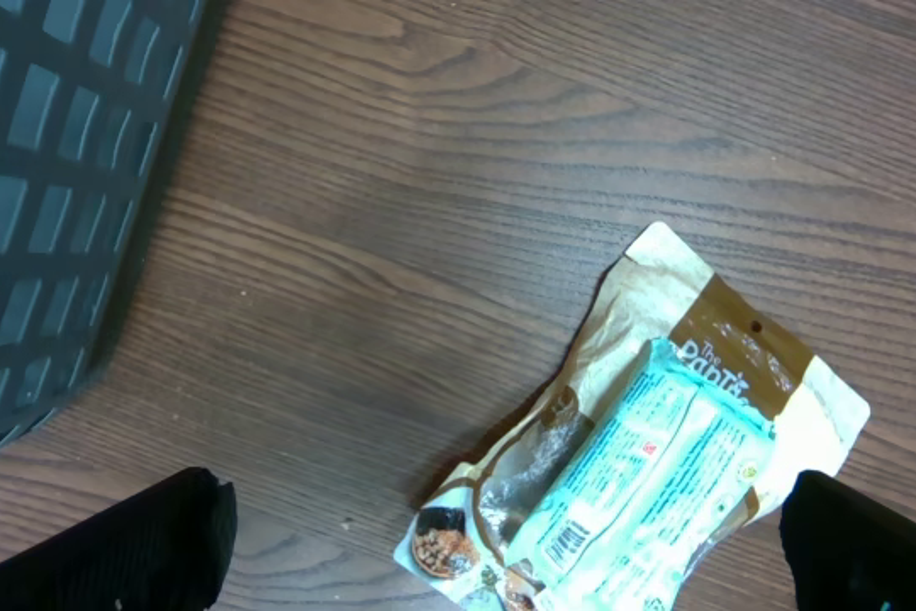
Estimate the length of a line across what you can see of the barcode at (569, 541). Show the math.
Actual span ≈ 2.2 cm
Opposite edges: (554, 562), (580, 526)
Span in pixels = sqrt((580 - 554)^2 + (562 - 526)^2) = 44 px
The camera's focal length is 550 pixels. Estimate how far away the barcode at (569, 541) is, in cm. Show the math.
Depth = focal length * actual span / span in pixels = 550 * 2.2 / 44 = 27.5 cm
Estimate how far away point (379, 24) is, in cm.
28.9
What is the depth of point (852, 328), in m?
0.304
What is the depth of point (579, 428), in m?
0.268
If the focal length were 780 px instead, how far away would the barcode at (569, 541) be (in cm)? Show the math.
Depth = focal length * actual span / span in pixels = 780 * 2.2 / 44 = 39.0 cm
